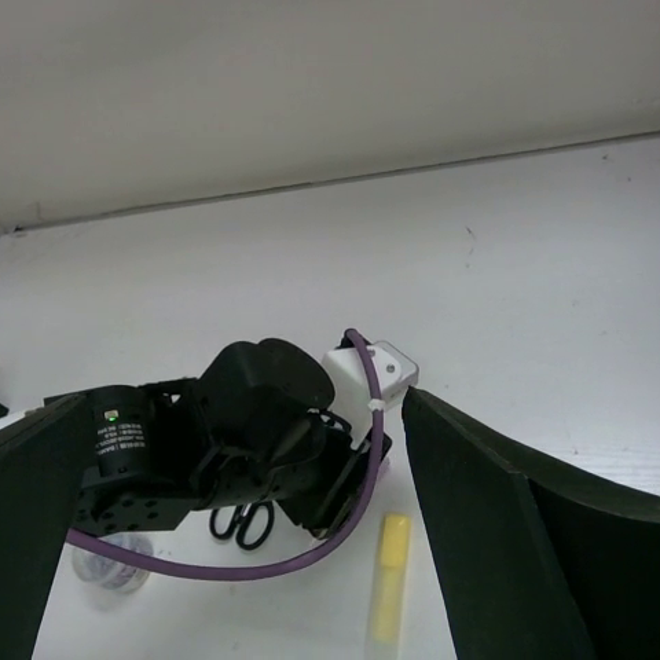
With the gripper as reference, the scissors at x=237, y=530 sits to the left.
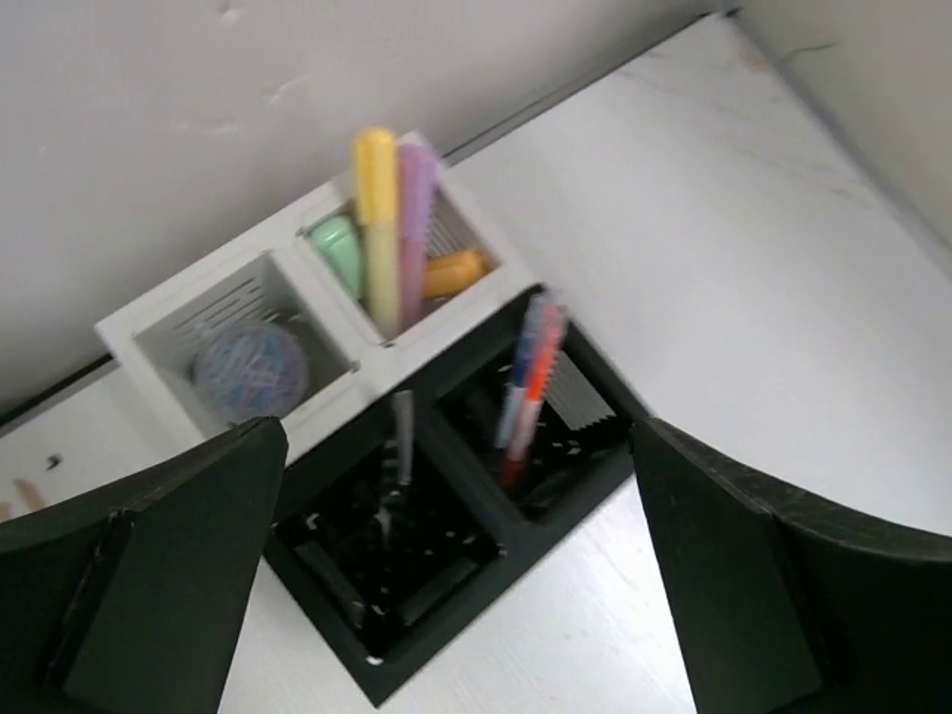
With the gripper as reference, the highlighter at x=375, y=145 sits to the left.
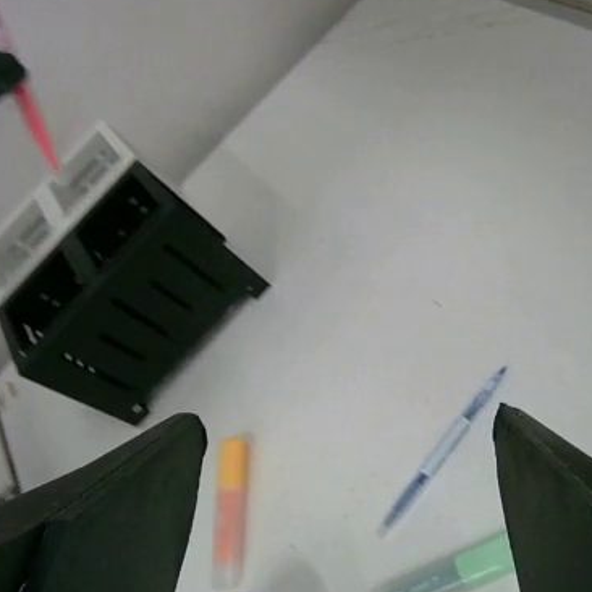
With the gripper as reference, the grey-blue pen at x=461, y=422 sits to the right.
